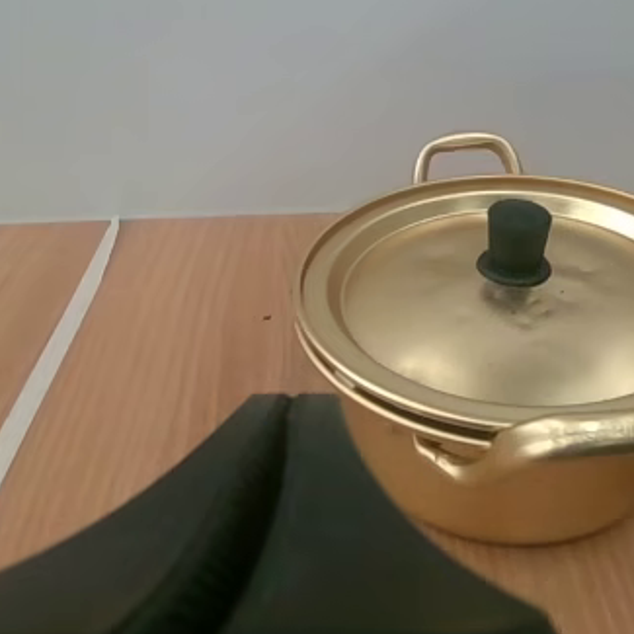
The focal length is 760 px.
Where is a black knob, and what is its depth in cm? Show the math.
Position in the image: (519, 223)
Opposite edges: (513, 286), (516, 200)
Span in pixels = √((516 - 513)² + (286 - 200)²) = 86 px
Physical span ≈ 3.1 cm
Depth = focal length · physical span / span in pixels = 760 · 3.1 / 86 = 27.4 cm
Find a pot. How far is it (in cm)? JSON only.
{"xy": [523, 336], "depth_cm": 25.7}
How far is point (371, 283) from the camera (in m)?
0.30
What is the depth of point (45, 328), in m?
0.39
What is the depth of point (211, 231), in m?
0.48
